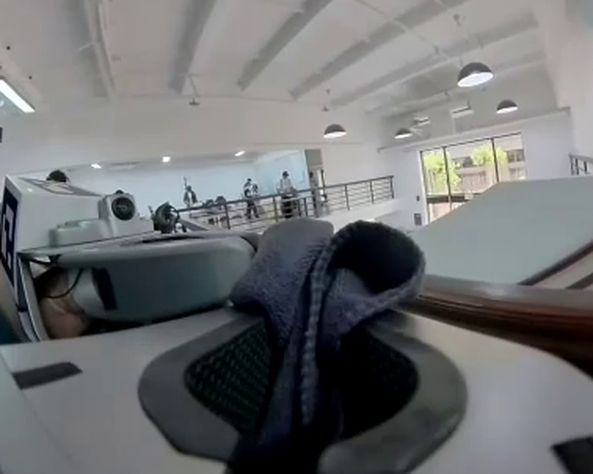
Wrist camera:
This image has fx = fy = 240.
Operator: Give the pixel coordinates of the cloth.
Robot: (319, 270)
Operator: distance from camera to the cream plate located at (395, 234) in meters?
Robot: Can't see any cream plate.
